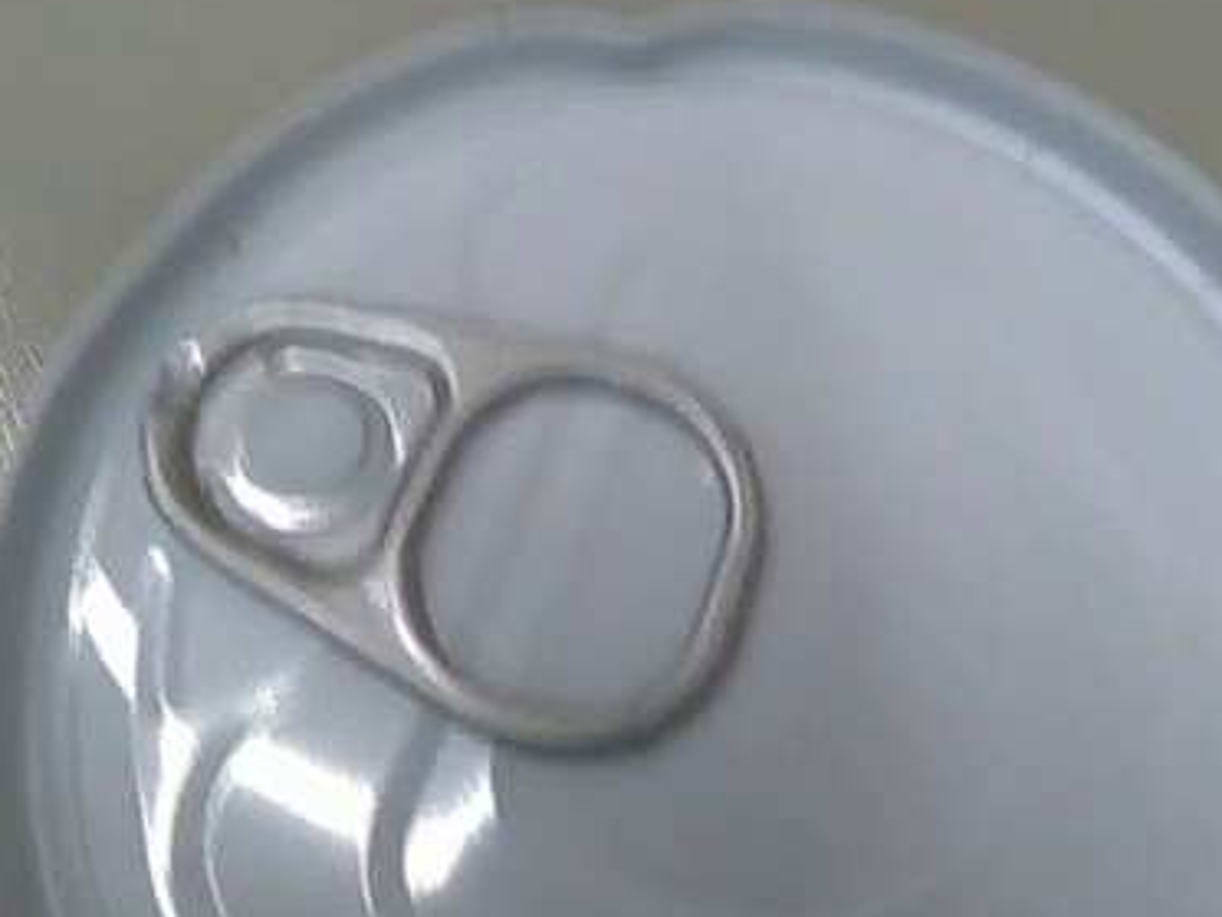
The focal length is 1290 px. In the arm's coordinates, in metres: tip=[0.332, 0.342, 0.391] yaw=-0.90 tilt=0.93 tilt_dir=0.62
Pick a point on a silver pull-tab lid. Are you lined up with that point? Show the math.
Silver pull-tab lid: at (310, 432)
Where the gripper would land if lowered vertically: (594, 806)
Gap right in the picture: about -0.023 m
Gap up in the picture: about 0.029 m
Picture right, in the arm's axes = (cos(yaw), sin(yaw)) = (cos(-0.90), sin(-0.90)) = (0.622, -0.783)
Picture up, in the arm's axes = (-sin(yaw), cos(yaw)) = (0.783, 0.622)
Move = gap right * picture right + gap up * picture up = -0.023 * (0.622, -0.783) + 0.029 * (0.783, 0.622) = (0.008, 0.036) m
New position = tip + move = (0.332, 0.342) + (0.008, 0.036) = (0.340, 0.378) m
Distance to move = sqrt(0.008^2 + 0.036^2) = 0.037 m
Lined up (within 0.02 m)? 0.037 >= 0.02, so no
